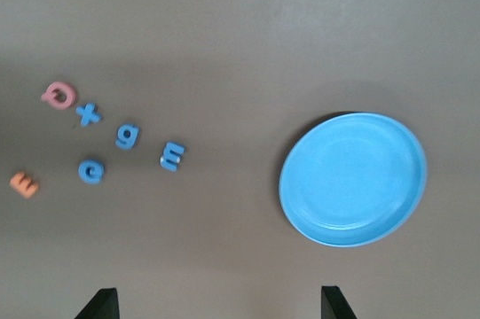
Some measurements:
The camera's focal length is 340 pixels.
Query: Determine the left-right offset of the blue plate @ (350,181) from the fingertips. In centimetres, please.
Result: Right: 16.6 cm
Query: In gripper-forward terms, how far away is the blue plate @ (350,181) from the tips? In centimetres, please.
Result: ~31.8 cm
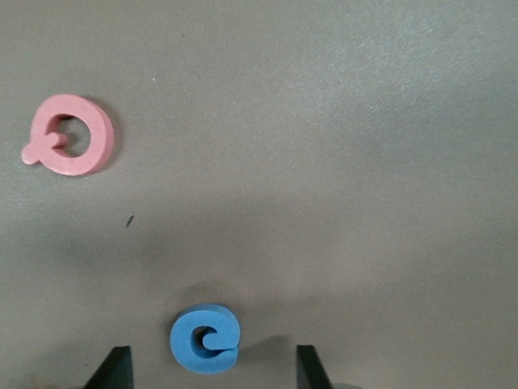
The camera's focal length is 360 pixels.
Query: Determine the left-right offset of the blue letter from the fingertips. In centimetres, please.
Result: Left: 0.3 cm
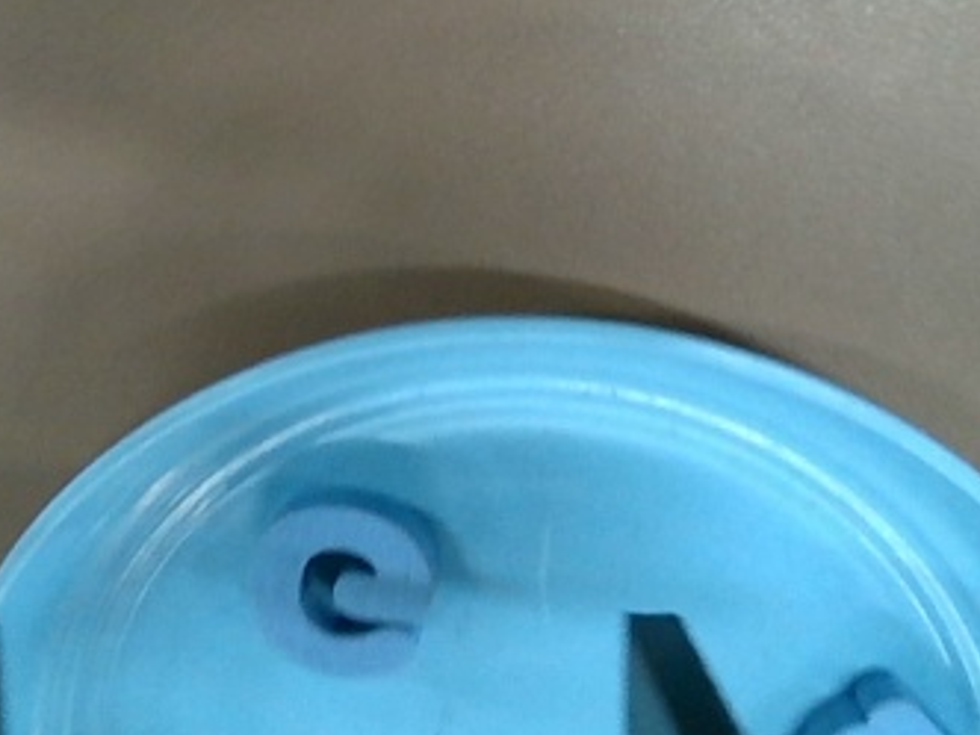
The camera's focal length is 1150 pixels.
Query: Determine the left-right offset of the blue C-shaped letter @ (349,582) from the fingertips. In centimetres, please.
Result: Right: 0.5 cm
